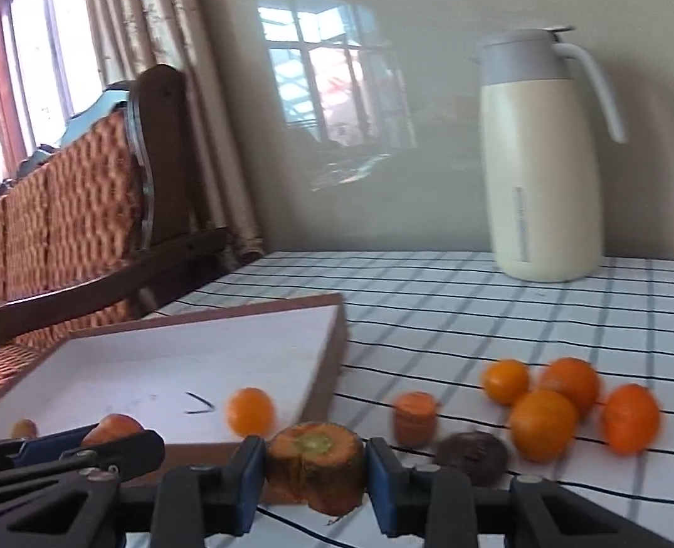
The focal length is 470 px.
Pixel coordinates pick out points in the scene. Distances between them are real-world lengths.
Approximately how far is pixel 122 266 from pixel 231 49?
1.463ft

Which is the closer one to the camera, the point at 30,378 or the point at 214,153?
the point at 30,378

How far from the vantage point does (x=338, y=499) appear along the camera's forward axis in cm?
11.6

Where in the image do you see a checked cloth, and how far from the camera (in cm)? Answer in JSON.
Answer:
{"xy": [641, 312], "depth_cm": 36.4}

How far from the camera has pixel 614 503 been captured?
0.185m

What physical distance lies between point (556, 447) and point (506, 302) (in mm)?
244

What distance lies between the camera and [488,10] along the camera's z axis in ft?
1.730

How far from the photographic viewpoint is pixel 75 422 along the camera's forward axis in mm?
367

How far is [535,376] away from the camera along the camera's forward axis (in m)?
0.313

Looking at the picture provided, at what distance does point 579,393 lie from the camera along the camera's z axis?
236mm

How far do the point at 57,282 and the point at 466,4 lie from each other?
102.7 cm

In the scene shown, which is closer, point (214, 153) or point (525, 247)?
point (525, 247)

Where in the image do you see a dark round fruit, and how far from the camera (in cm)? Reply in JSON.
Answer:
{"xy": [473, 456], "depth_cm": 21.5}

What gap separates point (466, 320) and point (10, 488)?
15.42 inches

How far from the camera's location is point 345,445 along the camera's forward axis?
122 mm

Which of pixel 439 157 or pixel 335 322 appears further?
pixel 439 157

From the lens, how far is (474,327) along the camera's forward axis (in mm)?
411

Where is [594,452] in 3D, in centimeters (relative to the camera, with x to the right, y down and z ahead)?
(14.9, 9.6, 22.3)

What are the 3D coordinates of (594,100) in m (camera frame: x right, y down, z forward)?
(0.316, -0.224, 0.490)
